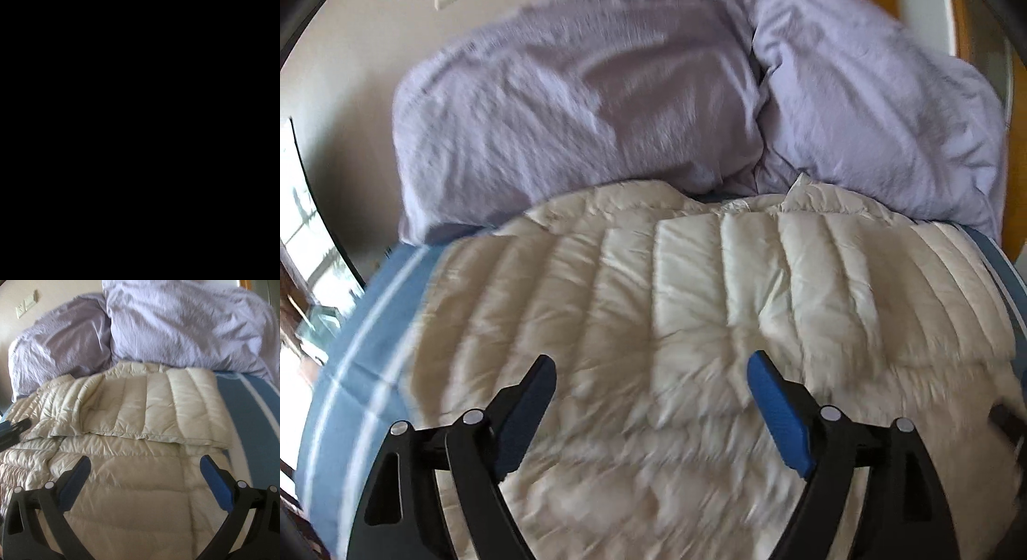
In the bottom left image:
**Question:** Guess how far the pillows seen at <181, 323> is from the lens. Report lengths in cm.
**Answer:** roughly 25.5 centimetres

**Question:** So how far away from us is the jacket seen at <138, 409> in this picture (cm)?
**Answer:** roughly 19.4 centimetres

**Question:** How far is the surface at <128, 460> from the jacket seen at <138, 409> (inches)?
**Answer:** roughly 3.1 inches

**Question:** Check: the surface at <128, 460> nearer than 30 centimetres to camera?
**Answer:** yes

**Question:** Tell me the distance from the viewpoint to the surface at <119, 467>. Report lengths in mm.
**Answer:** roughly 139 millimetres

